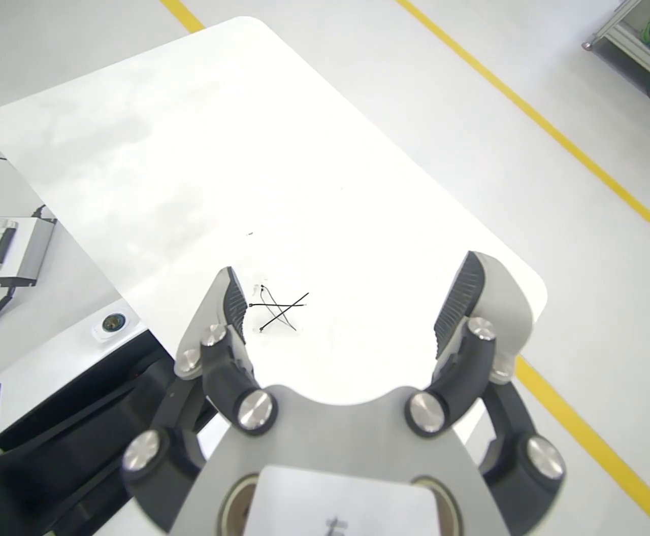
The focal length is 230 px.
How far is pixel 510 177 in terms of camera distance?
1.47m

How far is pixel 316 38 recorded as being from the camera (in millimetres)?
1558

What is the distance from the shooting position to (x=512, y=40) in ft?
6.08

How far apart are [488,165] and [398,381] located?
157.7 centimetres

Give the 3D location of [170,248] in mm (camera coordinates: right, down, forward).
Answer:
(-301, -3, 392)

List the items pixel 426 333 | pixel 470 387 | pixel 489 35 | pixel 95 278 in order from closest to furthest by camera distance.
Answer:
pixel 470 387, pixel 426 333, pixel 95 278, pixel 489 35

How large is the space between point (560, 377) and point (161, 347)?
1.77m

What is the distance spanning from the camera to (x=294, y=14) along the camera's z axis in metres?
1.59

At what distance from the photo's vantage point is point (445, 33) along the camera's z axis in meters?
1.76

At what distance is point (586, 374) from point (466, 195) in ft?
3.71

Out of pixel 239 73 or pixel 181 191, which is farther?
pixel 239 73

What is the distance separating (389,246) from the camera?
455 mm

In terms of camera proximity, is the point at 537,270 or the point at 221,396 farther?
the point at 537,270

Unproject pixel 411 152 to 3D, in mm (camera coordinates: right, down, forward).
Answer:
(421, -621, 1416)

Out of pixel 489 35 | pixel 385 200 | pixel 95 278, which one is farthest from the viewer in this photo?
pixel 489 35

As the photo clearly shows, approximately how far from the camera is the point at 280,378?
1.189 feet

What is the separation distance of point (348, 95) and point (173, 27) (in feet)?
3.79

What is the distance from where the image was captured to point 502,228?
135.6cm

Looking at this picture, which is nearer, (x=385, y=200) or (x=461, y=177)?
(x=385, y=200)

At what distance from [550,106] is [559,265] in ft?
4.11

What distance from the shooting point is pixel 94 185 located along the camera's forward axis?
0.40 metres

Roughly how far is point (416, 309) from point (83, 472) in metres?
0.80

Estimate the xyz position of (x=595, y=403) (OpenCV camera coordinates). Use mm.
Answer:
(1278, 777, 1148)
